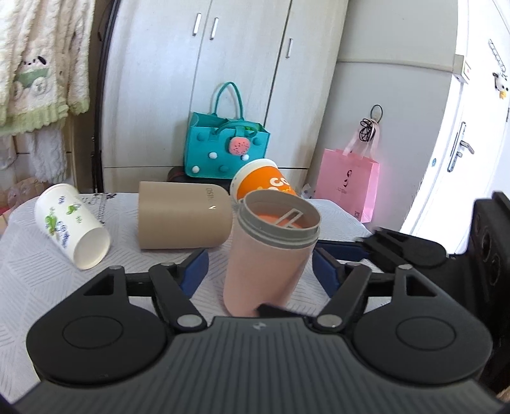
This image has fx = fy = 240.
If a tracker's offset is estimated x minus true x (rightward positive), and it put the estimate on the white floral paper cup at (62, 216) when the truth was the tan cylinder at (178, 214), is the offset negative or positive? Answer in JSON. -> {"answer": "negative"}
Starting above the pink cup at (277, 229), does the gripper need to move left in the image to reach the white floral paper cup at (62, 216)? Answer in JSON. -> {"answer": "yes"}
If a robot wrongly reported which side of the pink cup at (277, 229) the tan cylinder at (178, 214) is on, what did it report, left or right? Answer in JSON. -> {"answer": "right"}
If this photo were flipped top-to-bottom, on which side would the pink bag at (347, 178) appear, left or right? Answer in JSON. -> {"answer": "right"}
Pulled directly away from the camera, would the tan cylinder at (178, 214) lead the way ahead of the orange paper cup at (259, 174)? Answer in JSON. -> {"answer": "no"}
